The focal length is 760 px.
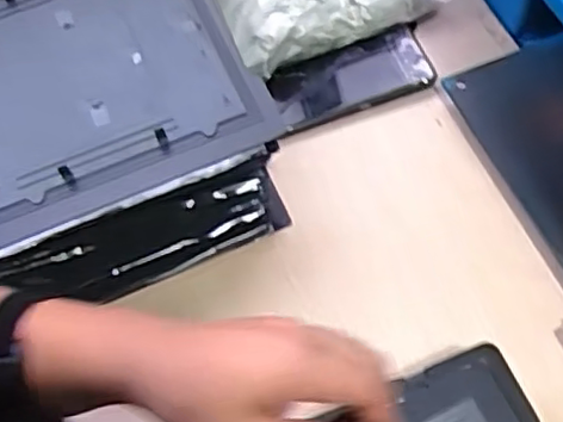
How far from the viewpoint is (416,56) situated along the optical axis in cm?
69.0

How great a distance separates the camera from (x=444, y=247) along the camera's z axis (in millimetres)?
623

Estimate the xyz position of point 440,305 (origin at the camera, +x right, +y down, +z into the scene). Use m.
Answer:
(0.125, 0.074, 0.601)

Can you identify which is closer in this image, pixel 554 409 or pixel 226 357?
pixel 226 357

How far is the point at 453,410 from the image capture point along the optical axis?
485mm

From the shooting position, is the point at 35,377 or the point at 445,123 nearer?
the point at 35,377

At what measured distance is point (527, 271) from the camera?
1.977 ft

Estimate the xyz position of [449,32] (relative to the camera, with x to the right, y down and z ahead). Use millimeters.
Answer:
(157, -167, 706)

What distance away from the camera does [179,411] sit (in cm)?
35.3

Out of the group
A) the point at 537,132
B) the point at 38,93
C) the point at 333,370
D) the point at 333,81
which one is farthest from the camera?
the point at 333,81

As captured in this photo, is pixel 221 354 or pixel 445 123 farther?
pixel 445 123

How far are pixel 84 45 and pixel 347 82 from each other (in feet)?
0.839

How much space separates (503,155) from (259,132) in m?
0.231

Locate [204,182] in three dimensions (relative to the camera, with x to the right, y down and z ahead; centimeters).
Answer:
(-5.2, -1.9, 51.7)

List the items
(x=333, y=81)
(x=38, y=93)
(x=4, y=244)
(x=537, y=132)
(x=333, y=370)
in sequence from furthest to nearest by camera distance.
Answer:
(x=333, y=81) → (x=537, y=132) → (x=38, y=93) → (x=4, y=244) → (x=333, y=370)

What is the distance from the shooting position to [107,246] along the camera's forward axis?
1.878 ft

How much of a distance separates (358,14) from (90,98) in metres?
0.268

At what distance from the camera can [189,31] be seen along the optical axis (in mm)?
559

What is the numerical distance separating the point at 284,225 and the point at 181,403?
0.302m

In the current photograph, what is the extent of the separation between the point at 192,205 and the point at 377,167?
183 millimetres

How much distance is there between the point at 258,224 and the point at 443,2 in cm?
27.8

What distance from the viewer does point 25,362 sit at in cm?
37.3

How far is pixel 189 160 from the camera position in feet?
1.690
